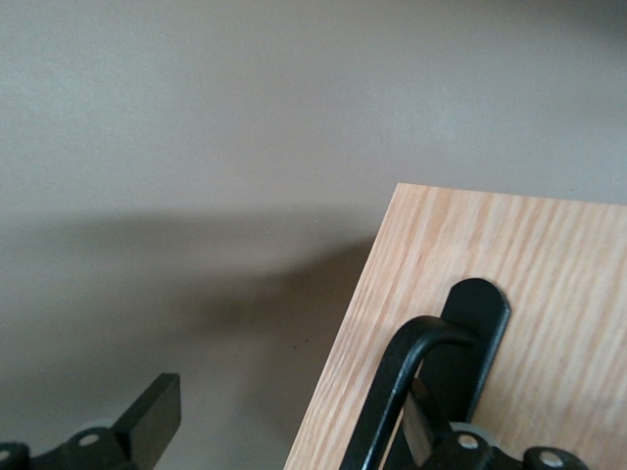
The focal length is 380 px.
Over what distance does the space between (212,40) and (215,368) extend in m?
0.300

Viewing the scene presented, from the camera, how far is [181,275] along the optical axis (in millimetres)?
343

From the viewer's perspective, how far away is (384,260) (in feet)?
0.684

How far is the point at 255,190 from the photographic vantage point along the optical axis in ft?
1.175

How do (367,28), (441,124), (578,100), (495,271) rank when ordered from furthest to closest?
1. (578,100)
2. (441,124)
3. (367,28)
4. (495,271)

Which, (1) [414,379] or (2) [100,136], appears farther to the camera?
(2) [100,136]

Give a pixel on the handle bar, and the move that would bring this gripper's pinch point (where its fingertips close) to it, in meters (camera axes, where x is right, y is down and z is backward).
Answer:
(397,386), offset (0.042, 0.001, 0.024)

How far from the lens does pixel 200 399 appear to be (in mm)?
372

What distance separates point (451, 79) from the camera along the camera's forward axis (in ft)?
1.435

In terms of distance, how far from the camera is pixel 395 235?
210 mm

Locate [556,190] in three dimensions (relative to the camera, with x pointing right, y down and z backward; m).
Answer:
(0.359, -0.075, -0.564)

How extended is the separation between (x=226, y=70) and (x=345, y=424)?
292 millimetres

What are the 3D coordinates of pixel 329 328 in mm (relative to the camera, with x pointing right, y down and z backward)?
(15, 99, -425)

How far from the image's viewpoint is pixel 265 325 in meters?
0.389

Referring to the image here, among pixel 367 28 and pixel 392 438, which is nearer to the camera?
pixel 392 438

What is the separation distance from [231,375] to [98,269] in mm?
163

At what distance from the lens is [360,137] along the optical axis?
1.305 feet

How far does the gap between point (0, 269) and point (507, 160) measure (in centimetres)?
55.4
